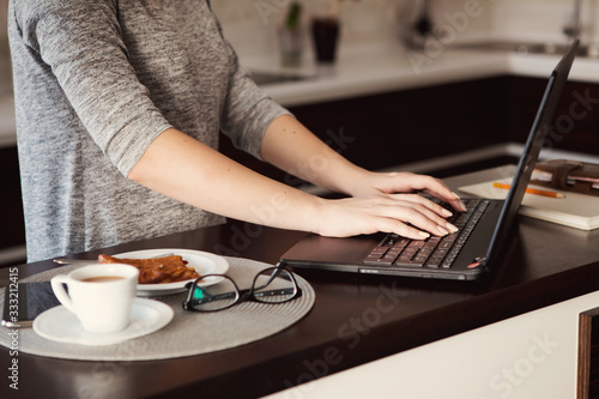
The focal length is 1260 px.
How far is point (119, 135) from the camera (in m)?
1.643
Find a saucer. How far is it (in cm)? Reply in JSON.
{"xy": [76, 333], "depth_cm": 137.9}
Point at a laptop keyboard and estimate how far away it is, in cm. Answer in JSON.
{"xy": [429, 246], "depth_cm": 161.7}
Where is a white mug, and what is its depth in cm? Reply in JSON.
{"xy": [98, 295], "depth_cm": 134.0}
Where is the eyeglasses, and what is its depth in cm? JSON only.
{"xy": [233, 295], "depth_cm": 148.9}
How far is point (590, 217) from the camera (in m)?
1.762
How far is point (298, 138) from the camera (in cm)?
203.3
